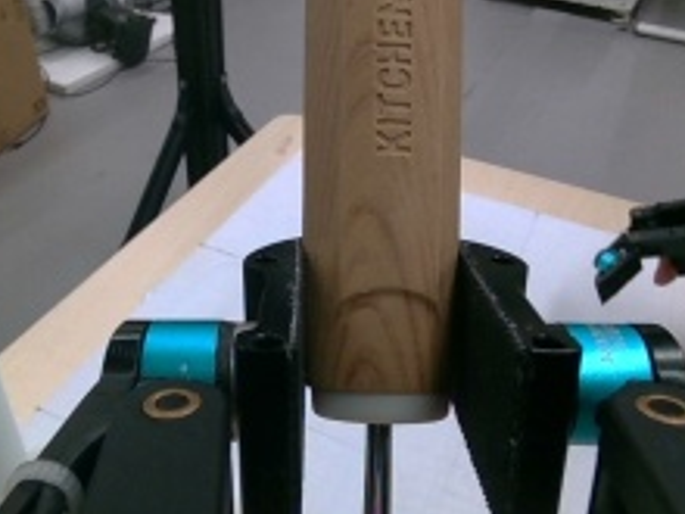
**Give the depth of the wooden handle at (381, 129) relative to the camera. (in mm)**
around 96 mm

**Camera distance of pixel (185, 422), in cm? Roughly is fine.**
around 7 cm

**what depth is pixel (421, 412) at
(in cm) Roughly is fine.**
around 10 cm

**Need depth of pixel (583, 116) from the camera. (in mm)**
around 2336 mm

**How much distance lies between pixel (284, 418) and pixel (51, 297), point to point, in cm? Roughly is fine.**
around 155 cm

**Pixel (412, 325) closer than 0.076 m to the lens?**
no

